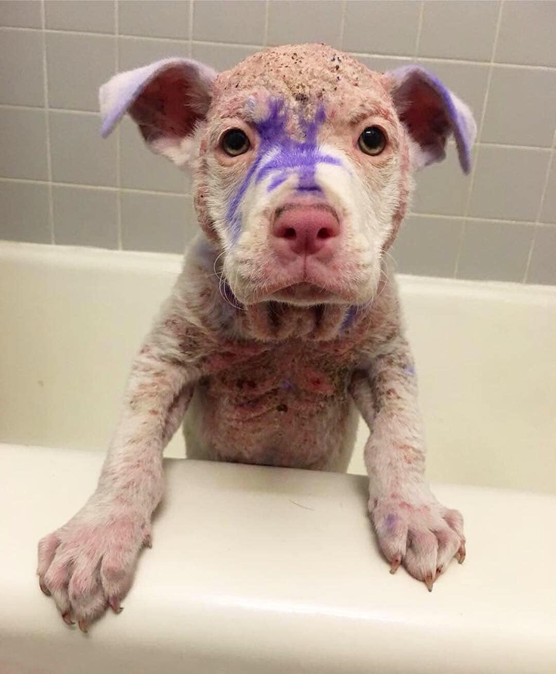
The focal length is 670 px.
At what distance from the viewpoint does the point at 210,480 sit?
2.26 feet

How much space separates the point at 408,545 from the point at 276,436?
0.29 m

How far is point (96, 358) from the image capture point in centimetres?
142

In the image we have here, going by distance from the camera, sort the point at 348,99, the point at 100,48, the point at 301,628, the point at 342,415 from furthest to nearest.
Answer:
the point at 100,48 → the point at 342,415 → the point at 348,99 → the point at 301,628

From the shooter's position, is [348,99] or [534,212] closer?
[348,99]

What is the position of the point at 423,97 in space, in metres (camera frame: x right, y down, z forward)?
(0.17, -0.28, 0.79)

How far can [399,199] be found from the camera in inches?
27.8

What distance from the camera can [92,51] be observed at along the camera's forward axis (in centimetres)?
133

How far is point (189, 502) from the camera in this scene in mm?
662

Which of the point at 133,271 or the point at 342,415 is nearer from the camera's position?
the point at 342,415

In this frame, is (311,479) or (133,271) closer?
(311,479)

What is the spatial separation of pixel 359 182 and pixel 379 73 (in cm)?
19

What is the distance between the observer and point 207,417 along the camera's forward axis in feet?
2.85

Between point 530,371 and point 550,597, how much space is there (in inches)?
34.3

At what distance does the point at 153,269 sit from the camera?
4.60 ft

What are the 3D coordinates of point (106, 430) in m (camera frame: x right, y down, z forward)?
(-0.36, 0.20, 1.42)

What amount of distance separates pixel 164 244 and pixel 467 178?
0.65 m

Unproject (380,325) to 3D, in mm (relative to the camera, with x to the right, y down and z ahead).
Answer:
(120, -14, 786)

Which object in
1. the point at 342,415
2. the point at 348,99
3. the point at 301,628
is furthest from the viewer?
the point at 342,415

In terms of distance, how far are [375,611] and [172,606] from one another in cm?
16

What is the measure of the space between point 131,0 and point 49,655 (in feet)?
3.85

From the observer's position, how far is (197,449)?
924 millimetres

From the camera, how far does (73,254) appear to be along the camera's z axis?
142cm
